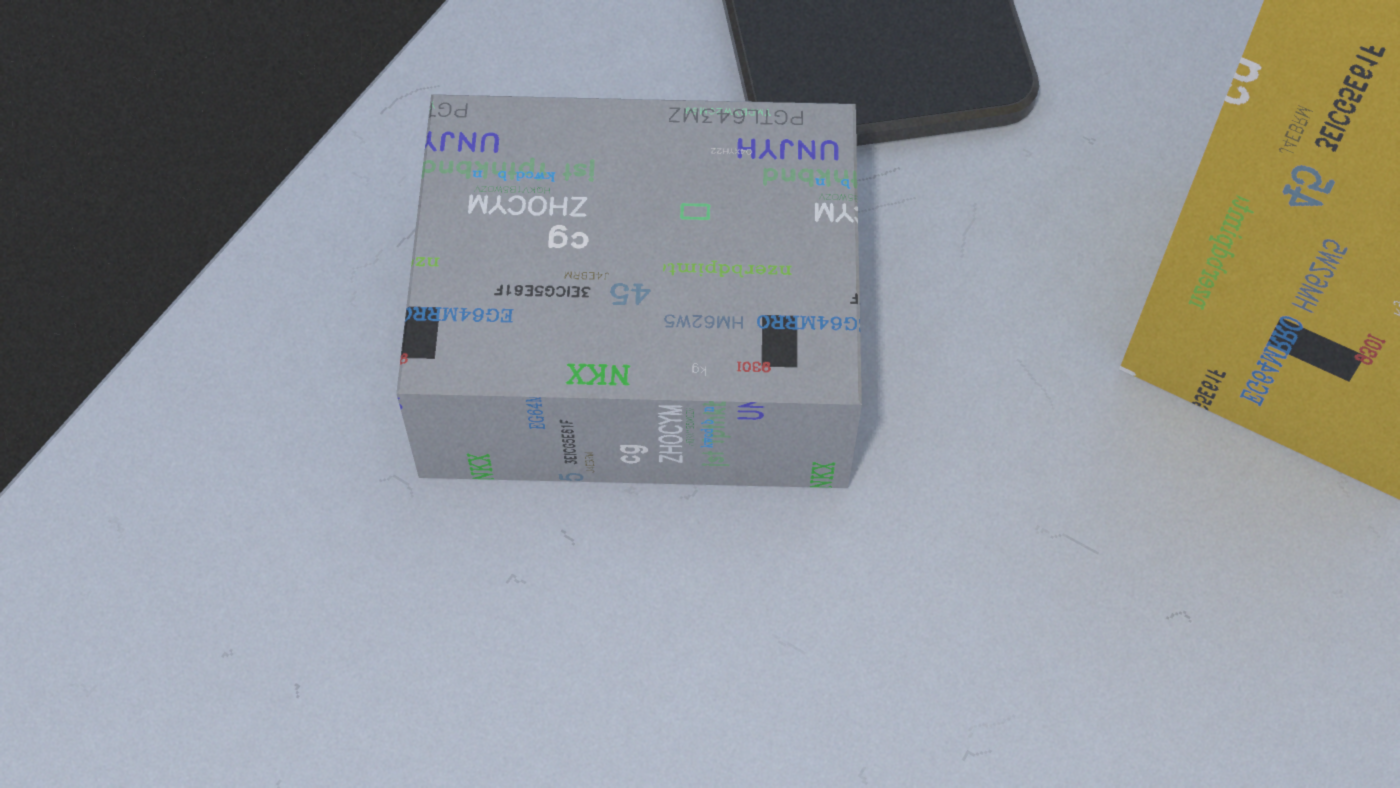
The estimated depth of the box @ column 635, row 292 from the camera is 17.1 in.
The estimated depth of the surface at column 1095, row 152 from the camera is 19.9 in.
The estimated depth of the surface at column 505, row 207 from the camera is 17.5 in.
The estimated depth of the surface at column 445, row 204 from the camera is 17.5 in.
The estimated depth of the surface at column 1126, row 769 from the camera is 16.7 in.
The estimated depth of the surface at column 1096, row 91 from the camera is 20.3 in.
